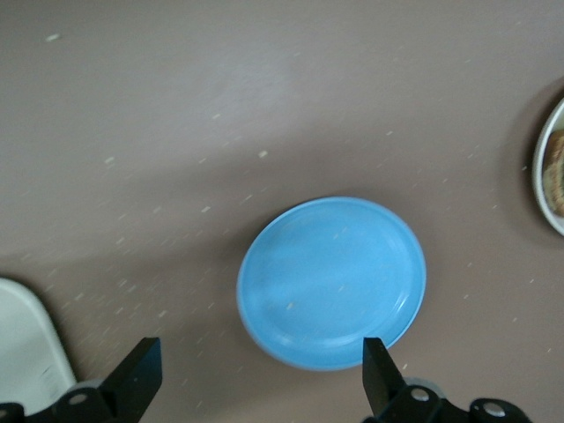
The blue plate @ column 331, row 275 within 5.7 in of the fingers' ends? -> No.
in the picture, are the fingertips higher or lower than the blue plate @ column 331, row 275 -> Lower.
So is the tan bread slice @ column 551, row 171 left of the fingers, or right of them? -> Right.
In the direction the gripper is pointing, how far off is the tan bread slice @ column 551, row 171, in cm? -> 20.5 cm.
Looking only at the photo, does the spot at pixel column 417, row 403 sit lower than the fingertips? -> Yes.
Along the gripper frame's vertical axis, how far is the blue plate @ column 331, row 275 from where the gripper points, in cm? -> Down: 2.2 cm.
